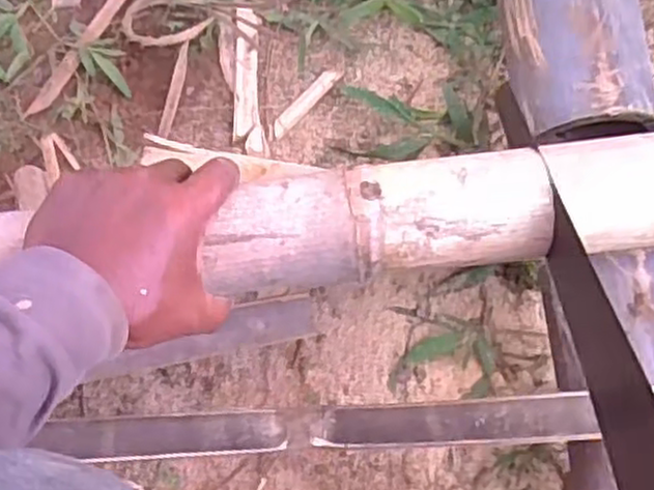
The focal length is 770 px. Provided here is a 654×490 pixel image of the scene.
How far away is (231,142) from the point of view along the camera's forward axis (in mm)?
664

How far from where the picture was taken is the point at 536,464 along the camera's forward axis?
597 millimetres

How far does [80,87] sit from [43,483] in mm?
514

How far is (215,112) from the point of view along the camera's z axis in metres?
0.675

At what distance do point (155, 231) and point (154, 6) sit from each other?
36.7 cm

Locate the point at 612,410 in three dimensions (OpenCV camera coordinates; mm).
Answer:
(145, 85, 402)

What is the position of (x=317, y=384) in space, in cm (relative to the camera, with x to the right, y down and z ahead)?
(-0.8, 11.0, 60.0)

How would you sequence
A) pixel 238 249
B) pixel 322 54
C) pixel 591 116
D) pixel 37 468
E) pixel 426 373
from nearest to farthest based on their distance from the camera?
pixel 37 468
pixel 238 249
pixel 591 116
pixel 426 373
pixel 322 54

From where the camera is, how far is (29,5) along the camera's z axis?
66.3cm

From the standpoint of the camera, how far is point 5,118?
0.631 meters

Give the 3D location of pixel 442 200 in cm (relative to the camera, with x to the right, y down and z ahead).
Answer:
(6.5, -2.5, 44.5)

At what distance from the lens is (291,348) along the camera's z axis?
1.982 feet

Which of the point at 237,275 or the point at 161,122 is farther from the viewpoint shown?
the point at 161,122

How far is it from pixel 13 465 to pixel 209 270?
23.5 centimetres

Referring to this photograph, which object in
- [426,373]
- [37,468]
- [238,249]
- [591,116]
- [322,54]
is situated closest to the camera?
[37,468]

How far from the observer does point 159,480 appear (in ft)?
1.836

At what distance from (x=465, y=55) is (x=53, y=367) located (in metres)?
0.510

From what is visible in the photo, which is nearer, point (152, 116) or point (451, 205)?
point (451, 205)

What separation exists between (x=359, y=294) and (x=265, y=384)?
0.108 m

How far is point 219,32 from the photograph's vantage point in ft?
2.273

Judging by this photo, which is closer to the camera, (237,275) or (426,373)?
(237,275)

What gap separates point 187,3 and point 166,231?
0.361 m

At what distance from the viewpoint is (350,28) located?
72.0cm
